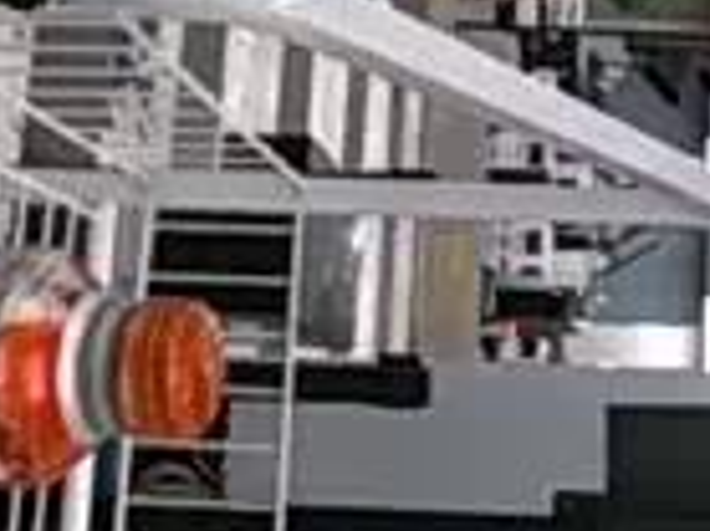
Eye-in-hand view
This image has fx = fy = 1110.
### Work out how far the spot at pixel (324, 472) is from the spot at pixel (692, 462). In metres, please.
0.86m.

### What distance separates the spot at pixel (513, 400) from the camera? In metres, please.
2.06m.

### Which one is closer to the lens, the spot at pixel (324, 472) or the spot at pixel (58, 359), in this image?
The spot at pixel (58, 359).

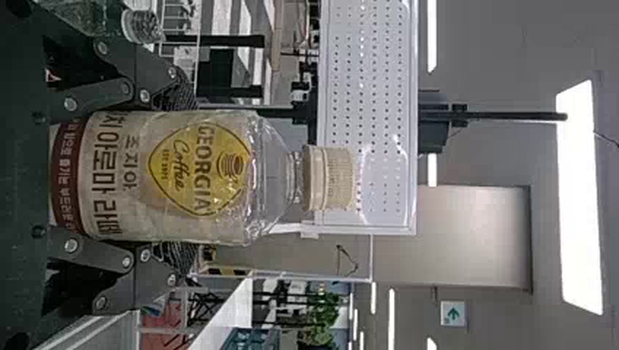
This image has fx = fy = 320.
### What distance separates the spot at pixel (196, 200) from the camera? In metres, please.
0.12m.

